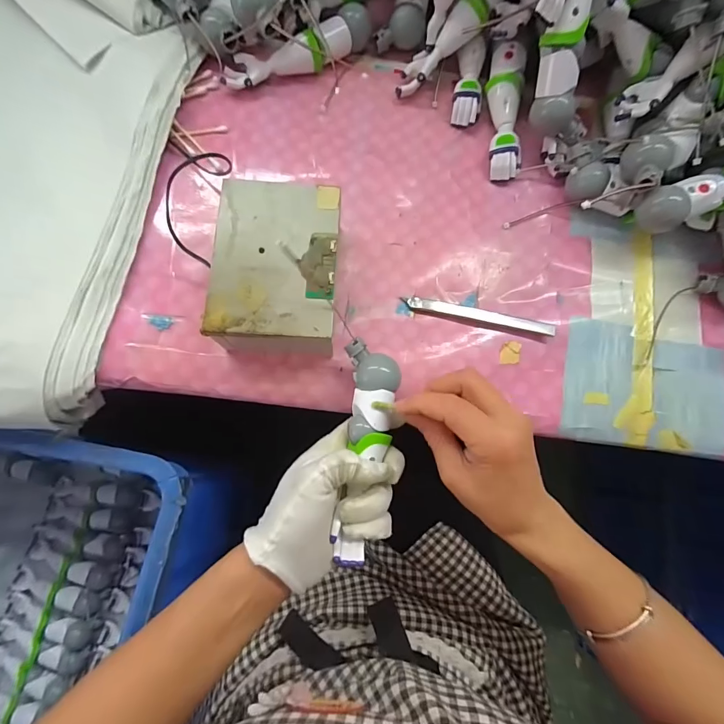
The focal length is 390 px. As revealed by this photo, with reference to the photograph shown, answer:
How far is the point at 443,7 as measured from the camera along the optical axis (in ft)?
1.161

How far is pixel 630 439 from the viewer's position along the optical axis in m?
0.338

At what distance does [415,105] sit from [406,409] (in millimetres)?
312

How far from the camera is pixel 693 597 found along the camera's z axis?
0.703 meters

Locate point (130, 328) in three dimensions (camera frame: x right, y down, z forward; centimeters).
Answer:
(-19.6, -2.8, 32.9)

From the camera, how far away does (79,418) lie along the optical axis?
0.370 meters

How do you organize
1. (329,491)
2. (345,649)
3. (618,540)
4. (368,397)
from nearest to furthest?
(329,491), (368,397), (345,649), (618,540)

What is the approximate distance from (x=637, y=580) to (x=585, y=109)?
440 mm

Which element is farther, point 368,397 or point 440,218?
point 440,218

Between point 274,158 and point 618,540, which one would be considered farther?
point 618,540

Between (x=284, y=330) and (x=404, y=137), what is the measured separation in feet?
0.781

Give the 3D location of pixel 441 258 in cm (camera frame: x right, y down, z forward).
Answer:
(7.2, -9.4, 35.6)

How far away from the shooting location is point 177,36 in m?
0.381

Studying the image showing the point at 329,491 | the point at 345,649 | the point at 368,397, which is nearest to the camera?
the point at 329,491

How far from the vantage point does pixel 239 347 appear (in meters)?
0.328

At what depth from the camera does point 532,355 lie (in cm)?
34.1

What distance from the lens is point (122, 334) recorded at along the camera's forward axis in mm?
328

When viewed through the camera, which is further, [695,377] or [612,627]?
[695,377]

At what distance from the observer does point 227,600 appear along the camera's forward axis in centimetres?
24.5

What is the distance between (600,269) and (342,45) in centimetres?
32.4

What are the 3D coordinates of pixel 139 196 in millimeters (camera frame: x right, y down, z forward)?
(-195, -145, 343)

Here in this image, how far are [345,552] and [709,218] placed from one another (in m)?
0.422

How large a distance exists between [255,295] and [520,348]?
224 mm
